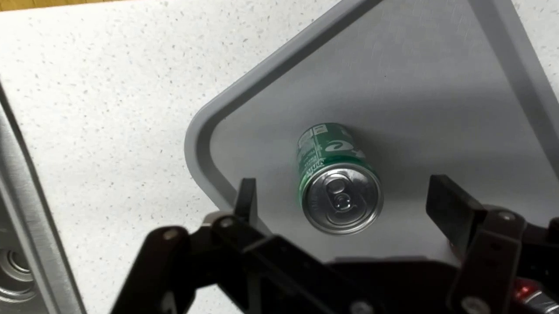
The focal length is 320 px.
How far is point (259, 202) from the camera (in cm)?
32.7
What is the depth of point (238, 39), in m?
0.279
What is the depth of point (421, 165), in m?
0.311
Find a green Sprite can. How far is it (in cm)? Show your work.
Position in the image: (340, 192)
Edge pixels: (299, 201), (365, 160)
Apparent size = √((365 − 299)² + (201 − 160)²) = 78 px
True size ≈ 5.1 cm
Distance from the camera = focal length × true size ÷ apparent size = 320 × 5.1 ÷ 78 = 20.9 cm
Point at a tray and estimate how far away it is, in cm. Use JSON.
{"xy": [416, 70], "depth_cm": 28.2}
